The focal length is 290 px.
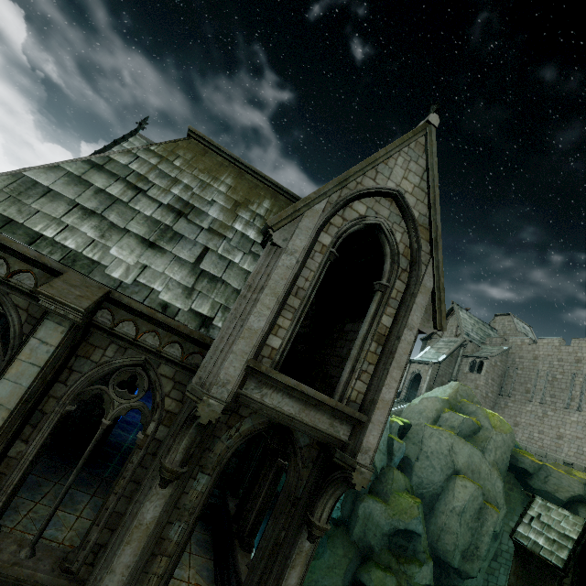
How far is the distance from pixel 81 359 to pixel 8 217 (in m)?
3.43

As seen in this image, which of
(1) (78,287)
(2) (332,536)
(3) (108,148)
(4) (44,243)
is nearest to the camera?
(1) (78,287)

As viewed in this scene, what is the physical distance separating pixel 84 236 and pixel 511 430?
30057mm

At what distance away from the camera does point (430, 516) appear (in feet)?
71.4

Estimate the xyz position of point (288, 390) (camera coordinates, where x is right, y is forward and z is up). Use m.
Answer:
(-0.09, 6.55, -2.18)

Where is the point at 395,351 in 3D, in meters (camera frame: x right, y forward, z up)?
(2.58, 7.39, -1.47)

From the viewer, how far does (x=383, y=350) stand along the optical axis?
7.48 metres

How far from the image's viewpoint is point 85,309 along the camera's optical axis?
18.6 ft

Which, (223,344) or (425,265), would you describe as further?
(425,265)

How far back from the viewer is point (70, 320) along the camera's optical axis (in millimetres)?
5797

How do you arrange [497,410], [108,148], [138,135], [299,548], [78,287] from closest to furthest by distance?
[78,287] → [299,548] → [108,148] → [138,135] → [497,410]

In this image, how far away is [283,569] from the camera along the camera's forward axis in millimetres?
6918

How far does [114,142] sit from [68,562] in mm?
12971

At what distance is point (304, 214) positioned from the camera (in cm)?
712

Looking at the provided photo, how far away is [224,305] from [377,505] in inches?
819

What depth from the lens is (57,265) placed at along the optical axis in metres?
6.15

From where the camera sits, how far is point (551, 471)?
72.3 ft

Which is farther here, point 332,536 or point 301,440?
point 332,536

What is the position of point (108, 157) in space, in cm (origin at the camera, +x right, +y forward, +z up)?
(-520, 827, 384)

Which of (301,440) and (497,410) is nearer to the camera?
(301,440)

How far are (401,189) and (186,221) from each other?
6.14m

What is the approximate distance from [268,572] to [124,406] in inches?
209

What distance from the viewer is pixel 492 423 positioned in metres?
23.5
